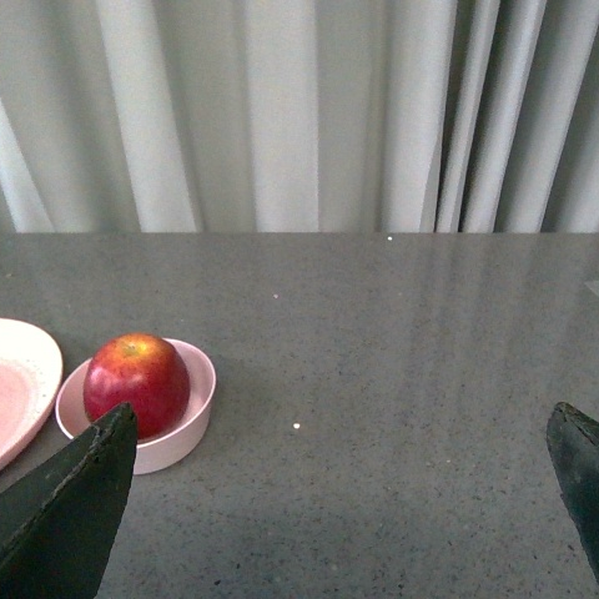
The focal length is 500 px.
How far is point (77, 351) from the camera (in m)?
0.49
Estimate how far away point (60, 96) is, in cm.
63.6
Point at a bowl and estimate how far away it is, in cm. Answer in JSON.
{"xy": [160, 452], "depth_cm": 35.8}
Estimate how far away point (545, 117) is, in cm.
61.1
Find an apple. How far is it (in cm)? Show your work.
Position in the image: (139, 368)
Edge pixels: (89, 368), (187, 400)
Size in the image = sqrt((187 - 89)^2 + (400 - 368)^2) = 103 px
True size ≈ 7.6 cm
Depth = focal length * true size / size in the image = 500 * 7.6 / 103 = 36.9 cm
